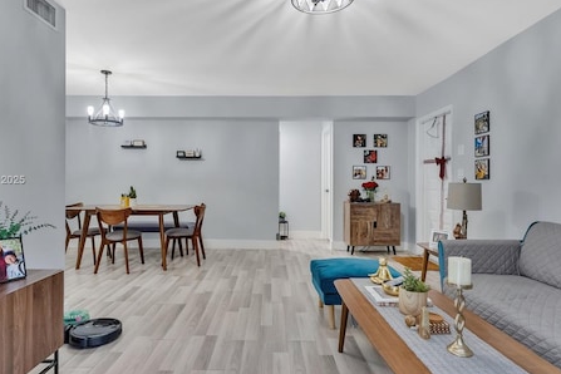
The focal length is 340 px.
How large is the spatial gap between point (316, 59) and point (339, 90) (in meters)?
1.56

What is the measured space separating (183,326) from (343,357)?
4.22 feet

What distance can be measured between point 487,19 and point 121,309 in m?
4.15

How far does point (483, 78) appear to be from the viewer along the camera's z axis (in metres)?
3.89

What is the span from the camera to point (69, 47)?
138 inches

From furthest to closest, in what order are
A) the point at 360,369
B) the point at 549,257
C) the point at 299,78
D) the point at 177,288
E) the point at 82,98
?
the point at 82,98 → the point at 299,78 → the point at 177,288 → the point at 549,257 → the point at 360,369

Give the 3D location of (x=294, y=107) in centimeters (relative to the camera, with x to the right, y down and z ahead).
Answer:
(22, -134, 572)

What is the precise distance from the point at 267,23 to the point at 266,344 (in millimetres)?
2652

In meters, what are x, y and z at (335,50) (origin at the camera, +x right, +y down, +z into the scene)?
(0.58, -1.46, 3.67)

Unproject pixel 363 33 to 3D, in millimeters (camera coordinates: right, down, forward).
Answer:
(768, -1444, 3222)

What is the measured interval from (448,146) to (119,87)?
4918 millimetres

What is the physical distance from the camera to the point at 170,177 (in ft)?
19.7

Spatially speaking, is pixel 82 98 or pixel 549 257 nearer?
pixel 549 257

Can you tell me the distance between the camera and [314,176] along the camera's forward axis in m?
7.45

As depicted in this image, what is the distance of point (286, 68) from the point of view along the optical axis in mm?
4248

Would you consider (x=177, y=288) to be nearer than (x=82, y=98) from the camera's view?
Yes

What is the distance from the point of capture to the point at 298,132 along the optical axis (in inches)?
291

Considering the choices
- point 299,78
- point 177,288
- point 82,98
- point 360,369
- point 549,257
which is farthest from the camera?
point 82,98

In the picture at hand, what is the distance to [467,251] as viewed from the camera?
2.94 metres

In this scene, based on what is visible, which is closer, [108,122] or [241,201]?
[108,122]

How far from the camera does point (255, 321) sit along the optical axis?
292cm

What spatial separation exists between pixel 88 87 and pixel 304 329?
15.6 ft

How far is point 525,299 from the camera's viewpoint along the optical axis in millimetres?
2287
